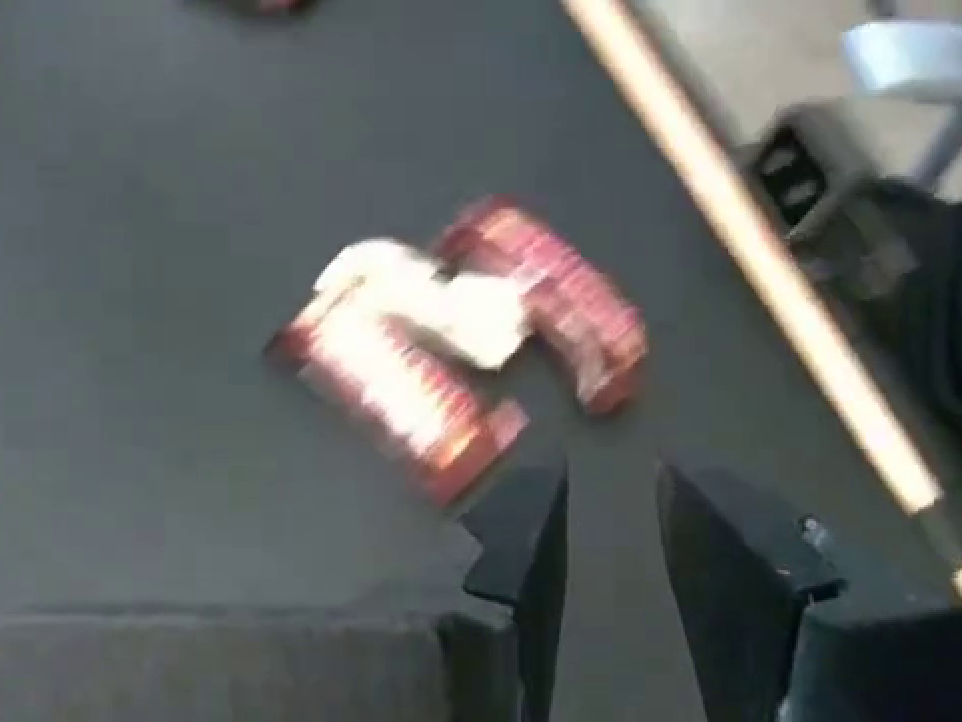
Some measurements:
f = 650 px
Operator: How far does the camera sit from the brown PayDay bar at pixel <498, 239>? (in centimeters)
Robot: Approximately 24.5 cm
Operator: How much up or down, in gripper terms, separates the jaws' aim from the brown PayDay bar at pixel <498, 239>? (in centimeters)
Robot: 1.7 cm up
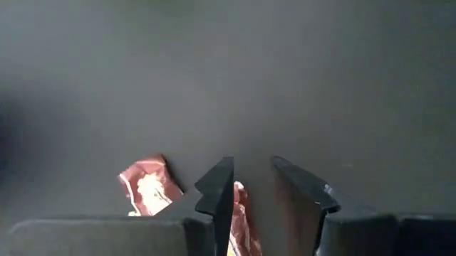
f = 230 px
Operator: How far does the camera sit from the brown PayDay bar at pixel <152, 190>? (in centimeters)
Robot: Approximately 16.6 cm
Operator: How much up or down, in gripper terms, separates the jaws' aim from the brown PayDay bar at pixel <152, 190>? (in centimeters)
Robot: 4.3 cm down
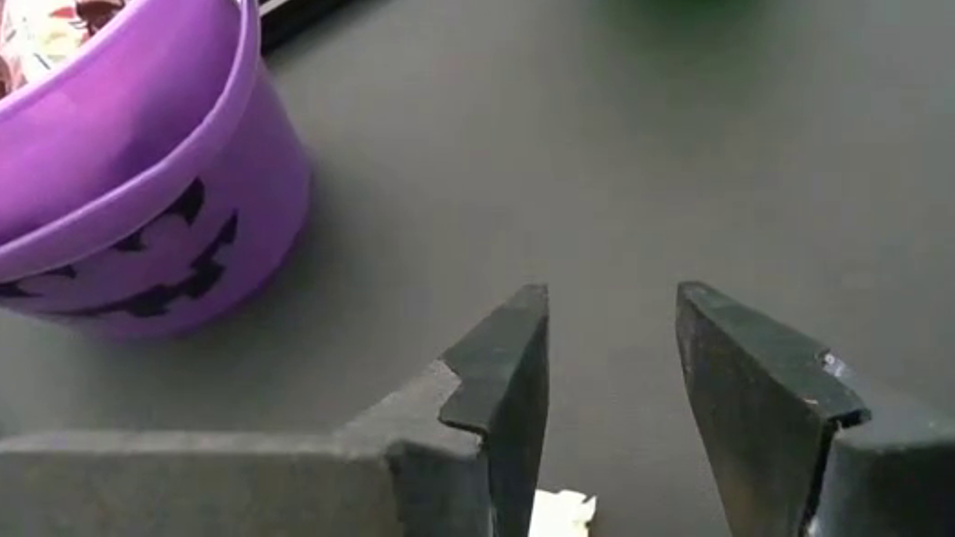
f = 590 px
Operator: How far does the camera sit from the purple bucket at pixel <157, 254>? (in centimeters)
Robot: Approximately 17.9 cm
